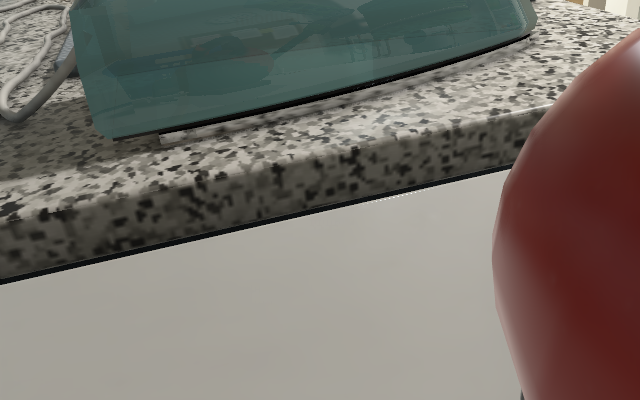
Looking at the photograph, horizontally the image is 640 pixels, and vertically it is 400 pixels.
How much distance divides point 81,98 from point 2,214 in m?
0.147

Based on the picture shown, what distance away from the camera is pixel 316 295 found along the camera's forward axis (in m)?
0.191

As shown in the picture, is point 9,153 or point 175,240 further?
point 9,153

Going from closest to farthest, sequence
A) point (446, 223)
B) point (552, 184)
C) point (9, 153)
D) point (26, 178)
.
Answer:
1. point (552, 184)
2. point (446, 223)
3. point (26, 178)
4. point (9, 153)

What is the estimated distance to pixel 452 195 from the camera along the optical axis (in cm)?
23.9

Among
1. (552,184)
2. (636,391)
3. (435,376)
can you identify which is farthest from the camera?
(435,376)

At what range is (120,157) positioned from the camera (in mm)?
280

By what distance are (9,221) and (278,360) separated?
0.143 m

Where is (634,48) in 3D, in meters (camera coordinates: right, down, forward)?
(0.049, -0.024, 0.089)

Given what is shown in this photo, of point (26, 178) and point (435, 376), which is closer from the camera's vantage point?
point (435, 376)

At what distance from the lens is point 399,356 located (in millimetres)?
164

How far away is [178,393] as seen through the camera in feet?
0.524

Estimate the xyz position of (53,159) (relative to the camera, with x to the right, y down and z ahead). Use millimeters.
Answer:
(-133, -20, 286)

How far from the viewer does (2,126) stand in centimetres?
33.5

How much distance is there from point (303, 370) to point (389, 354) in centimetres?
2.5

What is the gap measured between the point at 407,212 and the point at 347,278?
1.88 inches

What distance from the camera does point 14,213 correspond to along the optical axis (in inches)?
9.47

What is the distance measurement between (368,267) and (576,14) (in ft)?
1.103

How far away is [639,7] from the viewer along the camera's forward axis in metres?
2.423

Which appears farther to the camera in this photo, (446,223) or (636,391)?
(446,223)

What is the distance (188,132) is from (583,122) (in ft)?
0.742

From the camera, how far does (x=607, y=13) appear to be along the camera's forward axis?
1.406ft

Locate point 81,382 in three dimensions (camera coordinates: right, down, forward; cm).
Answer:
(-7.0, 5.3, 16.7)
